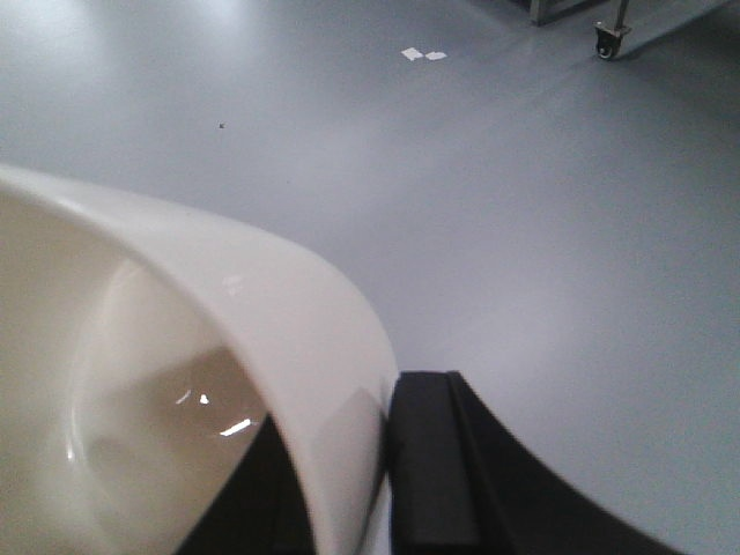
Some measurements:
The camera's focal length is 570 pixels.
<question>At what distance from the camera does the surface at <127, 149> appear?</question>
<answer>about 5 feet</answer>
